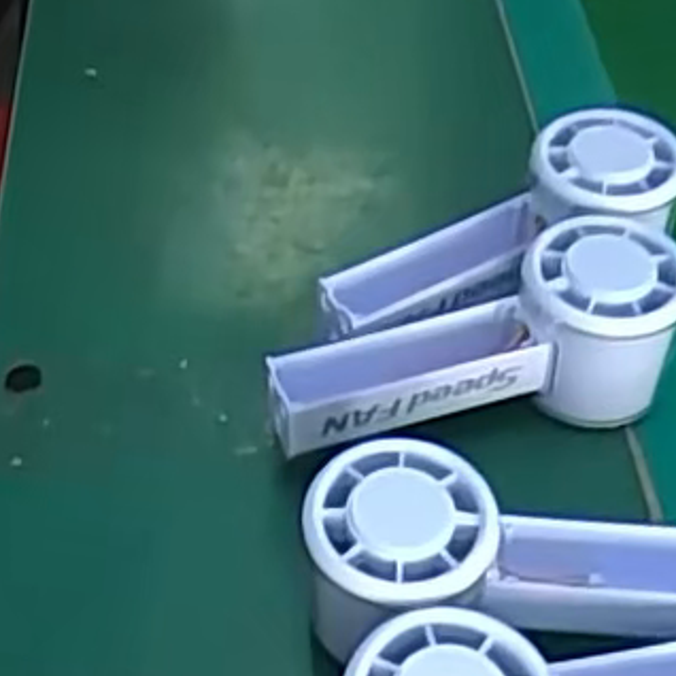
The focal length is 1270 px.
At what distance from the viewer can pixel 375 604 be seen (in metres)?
0.372

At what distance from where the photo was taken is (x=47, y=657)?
0.446 meters

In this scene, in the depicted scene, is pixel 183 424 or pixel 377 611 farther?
pixel 183 424

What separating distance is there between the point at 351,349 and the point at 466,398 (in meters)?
0.045

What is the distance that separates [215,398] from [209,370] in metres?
0.018

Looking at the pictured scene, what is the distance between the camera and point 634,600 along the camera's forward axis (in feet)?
1.306

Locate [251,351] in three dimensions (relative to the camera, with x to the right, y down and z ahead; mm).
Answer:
(-36, 6, 524)

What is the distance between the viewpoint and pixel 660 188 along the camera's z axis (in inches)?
19.52

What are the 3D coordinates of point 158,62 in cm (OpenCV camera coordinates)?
(-13.1, -20.1, 91.9)

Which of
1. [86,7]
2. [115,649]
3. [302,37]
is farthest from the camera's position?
[86,7]

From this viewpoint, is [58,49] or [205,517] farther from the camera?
[58,49]

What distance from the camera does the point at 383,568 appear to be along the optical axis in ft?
1.244

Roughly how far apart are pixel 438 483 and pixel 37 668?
0.524 feet

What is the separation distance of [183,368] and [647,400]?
0.178 m

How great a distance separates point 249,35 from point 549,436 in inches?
18.13

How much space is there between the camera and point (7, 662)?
1.468ft

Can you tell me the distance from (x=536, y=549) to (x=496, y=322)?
9.3 cm

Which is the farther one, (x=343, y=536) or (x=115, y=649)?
(x=115, y=649)

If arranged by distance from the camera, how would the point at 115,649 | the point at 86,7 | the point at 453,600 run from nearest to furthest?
the point at 453,600 → the point at 115,649 → the point at 86,7

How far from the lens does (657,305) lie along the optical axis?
0.453m

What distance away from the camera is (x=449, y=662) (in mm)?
357

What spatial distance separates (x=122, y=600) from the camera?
1.493 ft

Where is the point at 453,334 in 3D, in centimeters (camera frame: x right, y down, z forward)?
(4.2, -0.1, 47.3)
